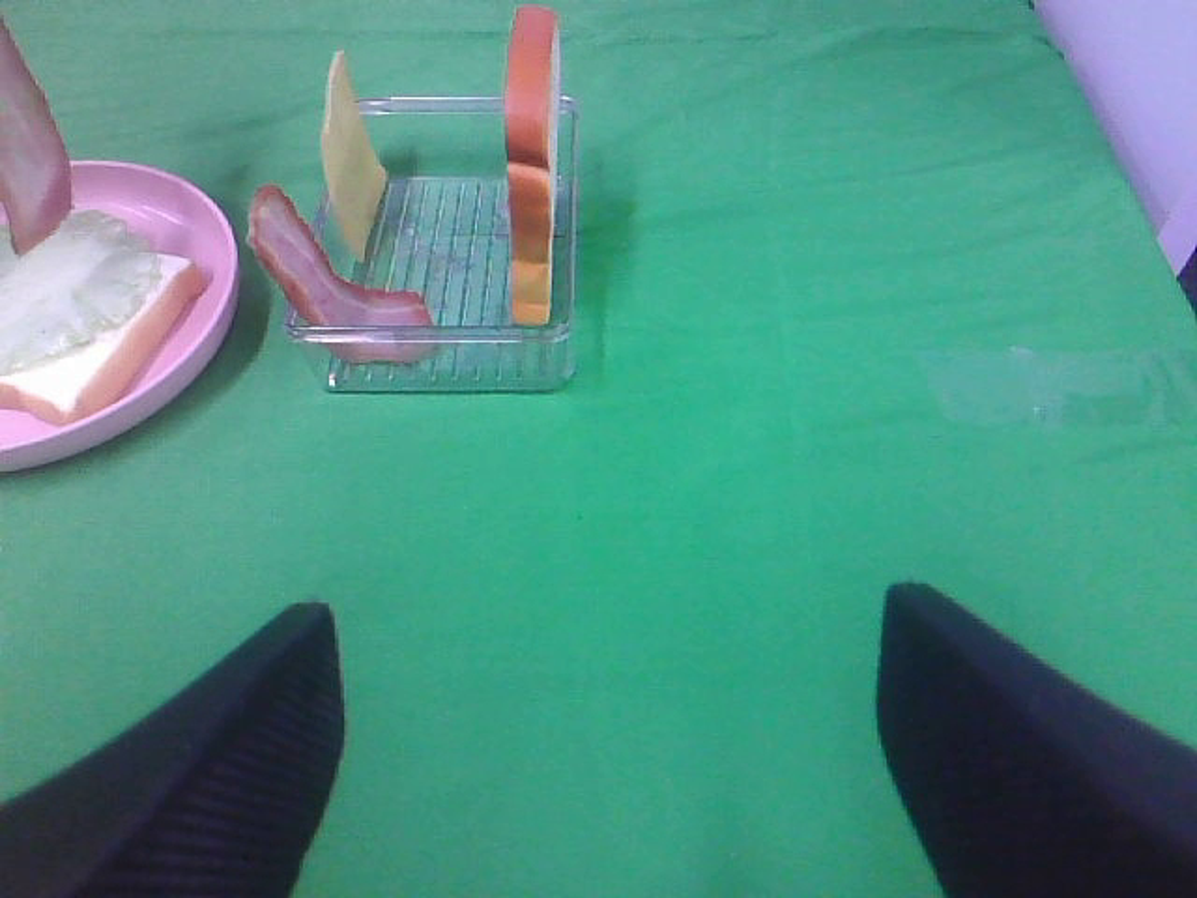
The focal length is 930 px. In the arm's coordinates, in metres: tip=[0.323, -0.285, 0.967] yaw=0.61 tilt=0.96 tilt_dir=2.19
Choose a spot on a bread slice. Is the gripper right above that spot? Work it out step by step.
Bread slice: pixel (68, 388)
Spot straight below the gripper: below the picture
Offset right in the picture ≈ -0.239 m
Offset up in the picture ≈ 0.216 m
Picture right, in the arm's axes = (cos(yaw), sin(yaw)) = (cos(0.61), sin(0.61)) = (0.820, 0.573)
Picture up, in the arm's axes = (-sin(yaw), cos(yaw)) = (-0.573, 0.820)
Move = offset right × picture right + offset up × picture up = -0.239 × (0.820, 0.573) + 0.216 × (-0.573, 0.820) = (-0.320, 0.040) m
Target = tip + move = (0.323, -0.285) + (-0.320, 0.040) = (0.003, -0.245) m
Distance to move = √((-0.320)² + 0.040²) = 0.322 m
Lined up (within 0.02 m)? 0.322 ≥ 0.02, so no
